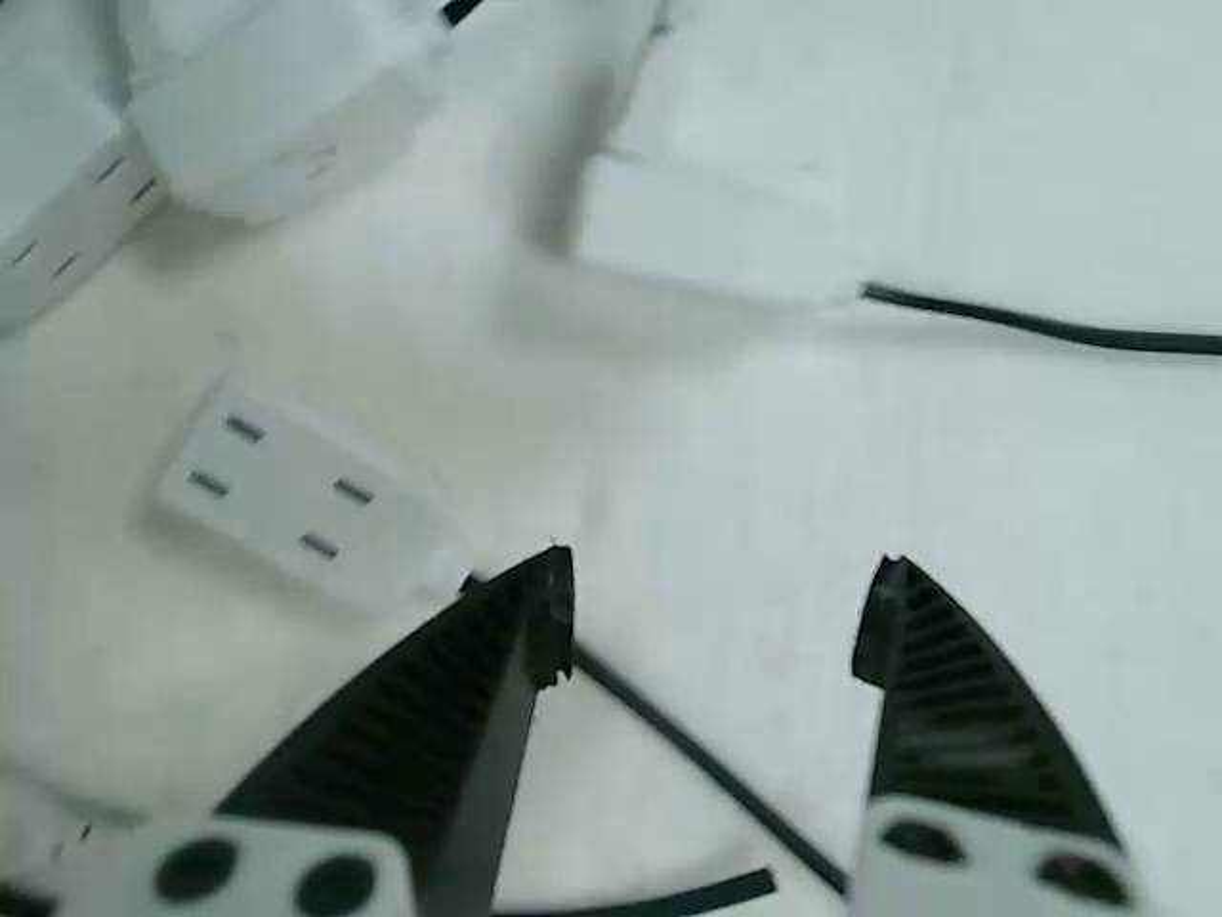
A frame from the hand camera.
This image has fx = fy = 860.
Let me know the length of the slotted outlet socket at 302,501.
I make the slotted outlet socket at 302,501 about 6.1 cm.

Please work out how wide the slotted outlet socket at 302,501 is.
Around 3.2 cm, I'd say.

